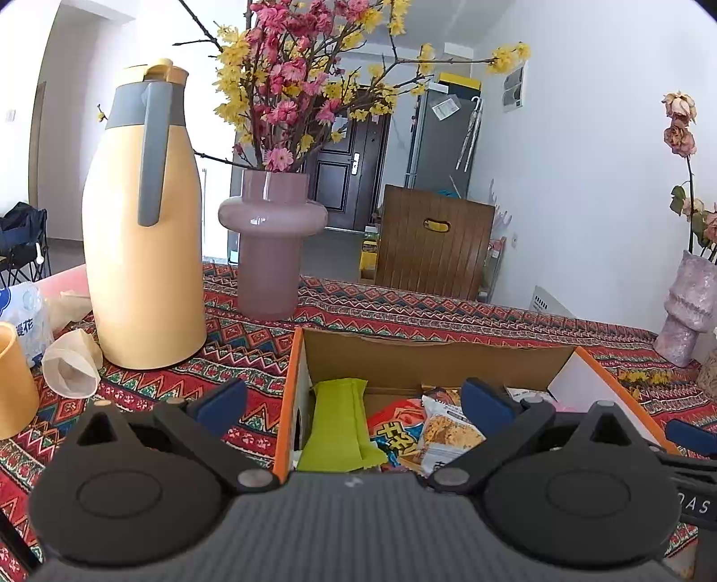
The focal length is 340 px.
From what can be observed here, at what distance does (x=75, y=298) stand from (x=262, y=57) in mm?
391

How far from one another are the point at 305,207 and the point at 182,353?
233 mm

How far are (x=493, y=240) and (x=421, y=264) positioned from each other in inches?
43.99

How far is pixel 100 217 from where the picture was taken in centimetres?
23.6

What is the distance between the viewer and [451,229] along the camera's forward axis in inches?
43.98

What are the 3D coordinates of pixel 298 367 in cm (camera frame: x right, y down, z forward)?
(-4.4, 5.3, 25.4)

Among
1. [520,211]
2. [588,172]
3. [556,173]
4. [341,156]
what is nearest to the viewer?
[588,172]

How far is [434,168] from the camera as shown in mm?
2802

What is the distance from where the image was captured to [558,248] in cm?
130.9

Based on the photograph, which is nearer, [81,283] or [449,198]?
[81,283]

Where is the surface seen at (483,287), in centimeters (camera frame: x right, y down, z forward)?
(85.1, -7.6, 211.1)

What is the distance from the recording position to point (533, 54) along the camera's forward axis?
1434 mm

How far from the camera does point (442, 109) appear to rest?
2566mm

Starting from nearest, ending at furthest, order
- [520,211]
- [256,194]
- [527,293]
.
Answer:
[256,194], [527,293], [520,211]

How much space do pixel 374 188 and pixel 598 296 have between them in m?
3.894

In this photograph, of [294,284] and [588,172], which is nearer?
[294,284]

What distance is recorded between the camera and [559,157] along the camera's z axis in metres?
1.303

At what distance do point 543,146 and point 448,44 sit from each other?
2.412m

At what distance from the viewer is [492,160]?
7.361 ft

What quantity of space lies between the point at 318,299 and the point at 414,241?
0.684 metres

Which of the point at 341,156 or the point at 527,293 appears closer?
the point at 527,293

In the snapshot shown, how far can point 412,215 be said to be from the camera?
3.677ft

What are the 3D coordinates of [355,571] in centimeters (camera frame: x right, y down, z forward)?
(0.0, 3.9, 3.6)
